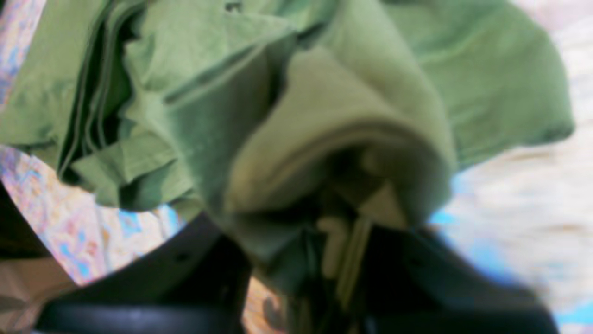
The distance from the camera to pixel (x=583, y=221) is 86 millimetres.
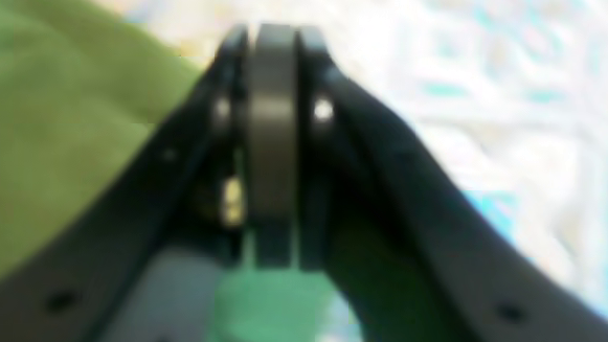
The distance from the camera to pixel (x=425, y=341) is 68 millimetres.
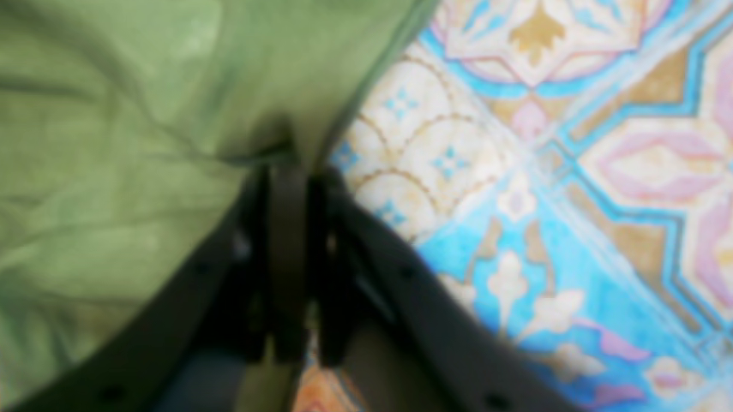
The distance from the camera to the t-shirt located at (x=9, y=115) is 175 millimetres.
